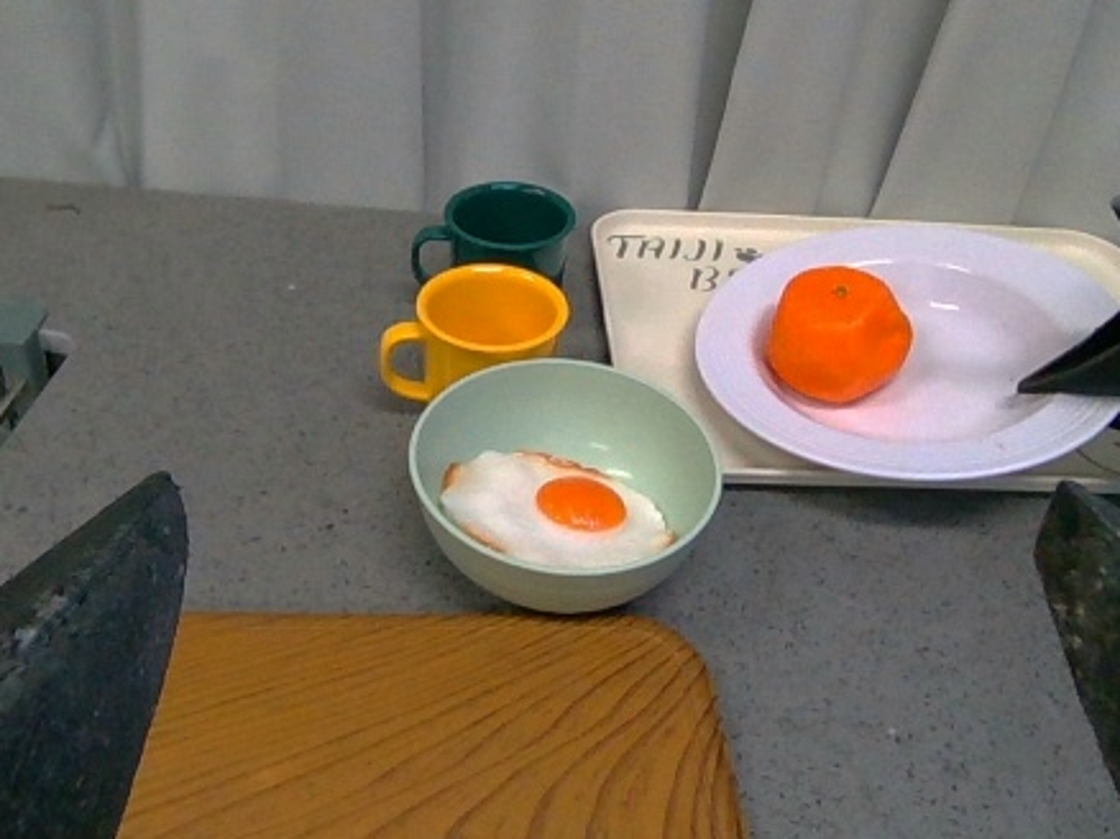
**Question:** Taking max over x of the image's centre point and the orange at (x=837, y=341), which would be picked, the object or the centre?
**Answer:** the object

**Question:** To back away from the orange at (x=837, y=341), should the gripper move toward the left or right side of the image?
**Answer:** left

